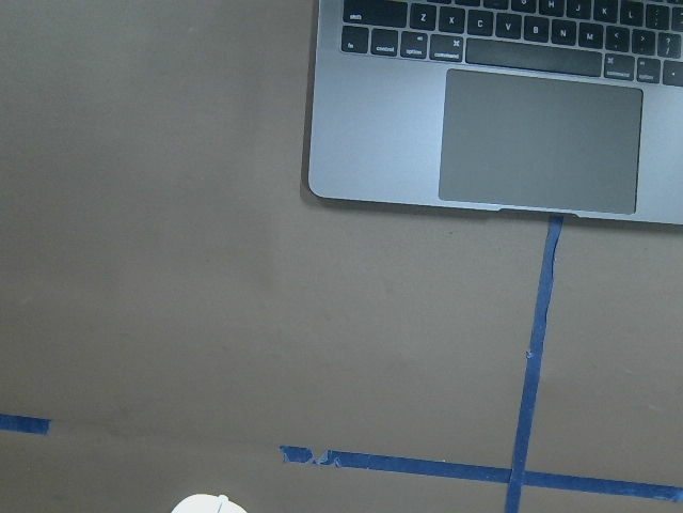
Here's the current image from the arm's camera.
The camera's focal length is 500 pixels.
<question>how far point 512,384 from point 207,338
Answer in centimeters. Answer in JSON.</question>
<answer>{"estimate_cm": 20.5}</answer>
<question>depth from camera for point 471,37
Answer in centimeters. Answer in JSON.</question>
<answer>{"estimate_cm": 32.6}</answer>
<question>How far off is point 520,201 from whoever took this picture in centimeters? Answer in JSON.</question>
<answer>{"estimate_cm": 33.2}</answer>
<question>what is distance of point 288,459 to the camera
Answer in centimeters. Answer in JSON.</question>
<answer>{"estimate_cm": 32.2}</answer>
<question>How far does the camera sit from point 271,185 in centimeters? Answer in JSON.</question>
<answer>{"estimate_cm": 32.1}</answer>
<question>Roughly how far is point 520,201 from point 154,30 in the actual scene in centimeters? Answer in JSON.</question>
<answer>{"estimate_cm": 26.1}</answer>
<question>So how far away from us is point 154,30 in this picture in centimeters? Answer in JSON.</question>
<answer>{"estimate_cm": 31.3}</answer>
